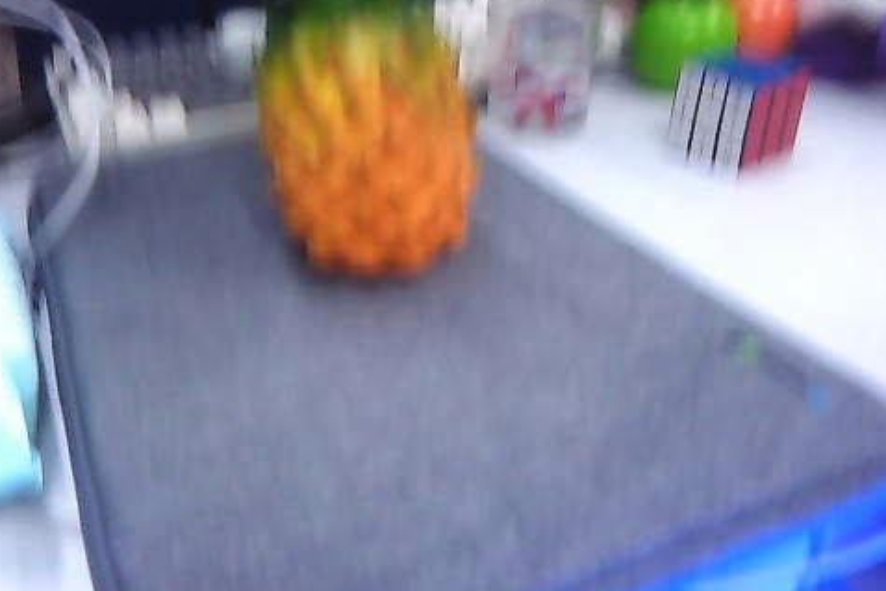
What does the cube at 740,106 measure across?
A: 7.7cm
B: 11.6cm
A: 7.7cm
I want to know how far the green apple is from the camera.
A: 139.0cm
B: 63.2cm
B: 63.2cm
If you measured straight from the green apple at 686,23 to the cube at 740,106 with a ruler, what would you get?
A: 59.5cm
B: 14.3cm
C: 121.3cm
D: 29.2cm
B: 14.3cm
